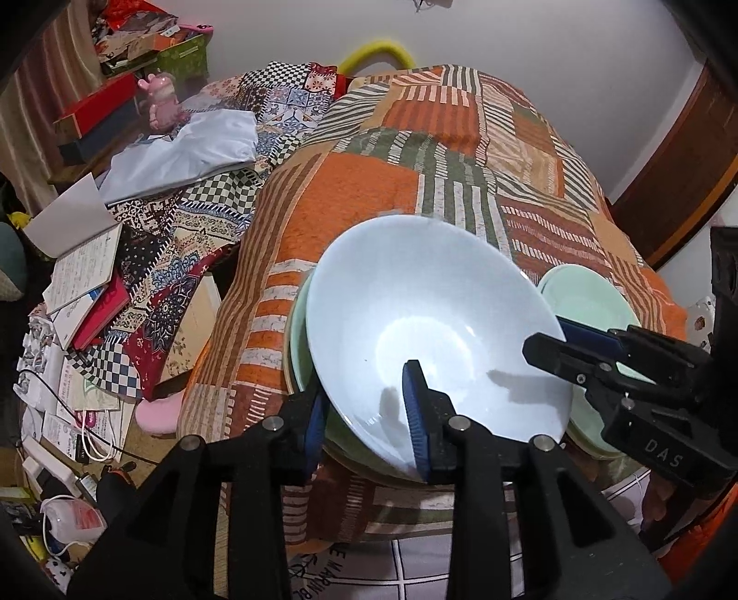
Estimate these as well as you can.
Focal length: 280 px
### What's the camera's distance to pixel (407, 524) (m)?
0.128

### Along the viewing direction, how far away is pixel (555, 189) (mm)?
435

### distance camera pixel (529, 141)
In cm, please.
47.4

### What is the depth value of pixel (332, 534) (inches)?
4.8

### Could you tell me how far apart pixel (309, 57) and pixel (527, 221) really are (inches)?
59.6

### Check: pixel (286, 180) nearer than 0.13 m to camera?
Nope

